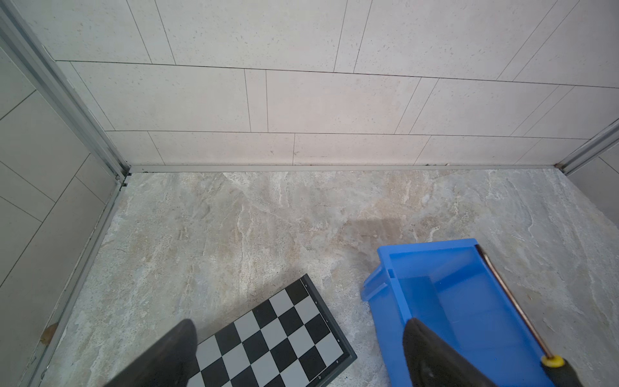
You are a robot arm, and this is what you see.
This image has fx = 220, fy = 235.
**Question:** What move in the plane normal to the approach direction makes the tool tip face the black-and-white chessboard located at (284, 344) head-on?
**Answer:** left by 2.4 centimeters and down by 19.6 centimeters

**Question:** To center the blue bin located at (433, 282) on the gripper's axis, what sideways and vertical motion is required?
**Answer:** right by 22.8 centimeters and down by 21.0 centimeters

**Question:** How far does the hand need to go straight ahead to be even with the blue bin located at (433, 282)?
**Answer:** around 21.4 centimeters

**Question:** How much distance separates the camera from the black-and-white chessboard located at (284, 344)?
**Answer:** around 27.9 centimeters

